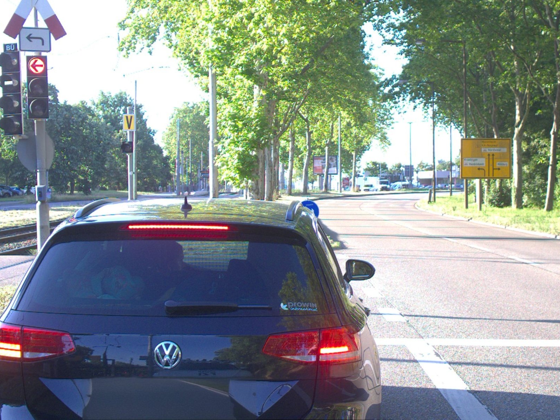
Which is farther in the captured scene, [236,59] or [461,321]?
[236,59]

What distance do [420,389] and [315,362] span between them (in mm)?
4654

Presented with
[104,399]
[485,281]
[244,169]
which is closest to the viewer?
[104,399]

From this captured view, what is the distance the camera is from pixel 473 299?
55.2ft

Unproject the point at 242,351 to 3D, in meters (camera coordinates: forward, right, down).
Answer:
(4.73, -0.15, 0.56)

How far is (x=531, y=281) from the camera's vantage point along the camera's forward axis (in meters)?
20.4

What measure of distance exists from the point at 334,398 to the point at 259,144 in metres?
36.0

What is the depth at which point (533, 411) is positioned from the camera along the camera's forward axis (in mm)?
8478

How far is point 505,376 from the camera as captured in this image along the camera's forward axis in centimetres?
997

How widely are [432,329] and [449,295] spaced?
4352mm

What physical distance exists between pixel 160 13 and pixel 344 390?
58902 millimetres

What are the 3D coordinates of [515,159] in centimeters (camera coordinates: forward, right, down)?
(6725, 1322, -283)

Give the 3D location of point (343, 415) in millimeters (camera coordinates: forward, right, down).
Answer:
(4834, 256, 824)

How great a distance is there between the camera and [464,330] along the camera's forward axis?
43.2 ft

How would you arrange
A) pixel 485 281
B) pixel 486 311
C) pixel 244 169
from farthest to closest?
pixel 244 169
pixel 485 281
pixel 486 311

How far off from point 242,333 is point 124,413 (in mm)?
568

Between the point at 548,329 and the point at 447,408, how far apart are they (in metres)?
5.19

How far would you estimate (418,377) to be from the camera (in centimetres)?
981

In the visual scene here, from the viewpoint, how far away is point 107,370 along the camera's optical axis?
4640 mm

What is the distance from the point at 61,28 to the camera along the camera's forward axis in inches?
610

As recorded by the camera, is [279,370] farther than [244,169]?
No

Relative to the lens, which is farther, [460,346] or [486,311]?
[486,311]

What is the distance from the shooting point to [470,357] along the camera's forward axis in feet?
35.9
